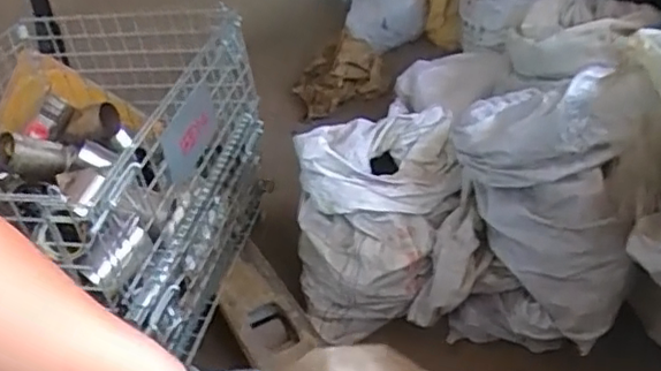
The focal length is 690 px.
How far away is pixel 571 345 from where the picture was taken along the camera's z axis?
133.0cm

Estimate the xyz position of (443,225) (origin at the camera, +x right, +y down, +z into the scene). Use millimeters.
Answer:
(233, 82, 1425)

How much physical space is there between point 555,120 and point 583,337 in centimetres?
41.3

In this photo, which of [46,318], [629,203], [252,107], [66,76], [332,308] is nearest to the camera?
[46,318]

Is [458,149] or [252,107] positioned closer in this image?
[458,149]

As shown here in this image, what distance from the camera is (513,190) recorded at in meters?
1.29

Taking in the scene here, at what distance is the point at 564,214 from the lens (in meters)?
1.27

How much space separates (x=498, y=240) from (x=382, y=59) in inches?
49.81

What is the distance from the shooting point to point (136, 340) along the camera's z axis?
0.51 metres

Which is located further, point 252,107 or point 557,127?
point 252,107

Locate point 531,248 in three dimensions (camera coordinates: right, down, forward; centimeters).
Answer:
(37.9, 11.8, 130.7)

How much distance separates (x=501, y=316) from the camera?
4.639ft

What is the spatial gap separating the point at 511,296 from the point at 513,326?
67mm

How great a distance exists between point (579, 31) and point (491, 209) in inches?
18.85

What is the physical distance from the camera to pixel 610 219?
4.053 ft

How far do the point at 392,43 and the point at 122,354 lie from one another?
2.12 meters

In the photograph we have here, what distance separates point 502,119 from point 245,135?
641mm

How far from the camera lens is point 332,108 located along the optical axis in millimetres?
2330

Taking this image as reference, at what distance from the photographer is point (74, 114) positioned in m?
1.73

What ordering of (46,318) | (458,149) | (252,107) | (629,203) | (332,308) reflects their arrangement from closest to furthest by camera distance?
(46,318) < (629,203) < (458,149) < (332,308) < (252,107)

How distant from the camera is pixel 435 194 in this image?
145.7 centimetres

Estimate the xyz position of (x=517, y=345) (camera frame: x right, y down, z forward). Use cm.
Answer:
(39.8, 34.0, 147.5)

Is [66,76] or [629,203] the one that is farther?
[66,76]
